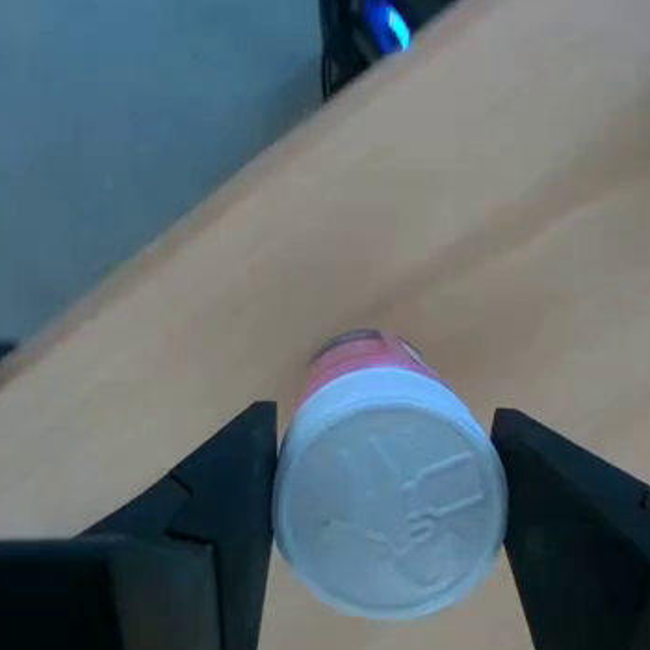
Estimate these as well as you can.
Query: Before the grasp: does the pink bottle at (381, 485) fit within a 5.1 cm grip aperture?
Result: yes
